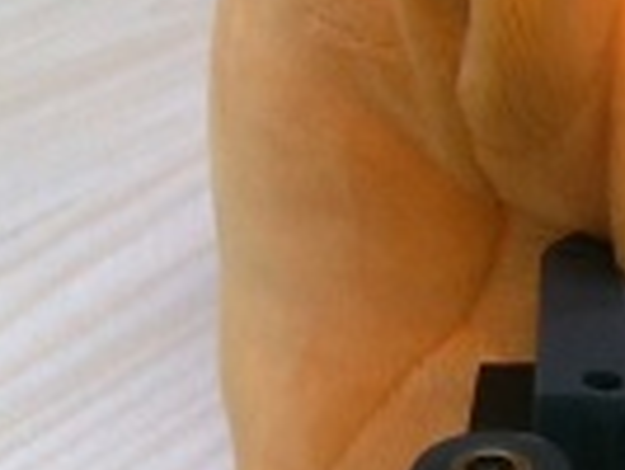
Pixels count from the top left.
How far from the camera would you say pixel (481, 152) is? [centimeters] Number only.
=> 10.3
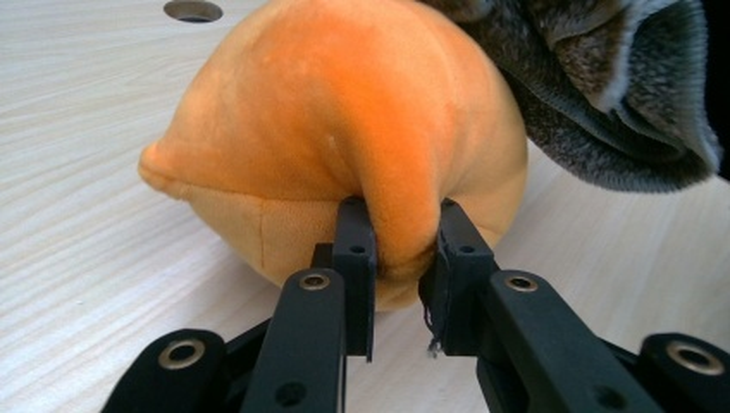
How far from the camera would you say pixel (274, 50) is? [centimeters] Number only.
=> 8.9
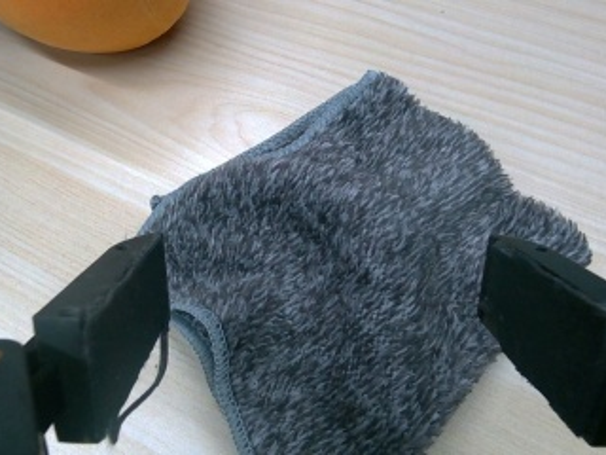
How far from the camera would you say pixel (396, 431) is? [centimeters] Number only.
=> 13.4
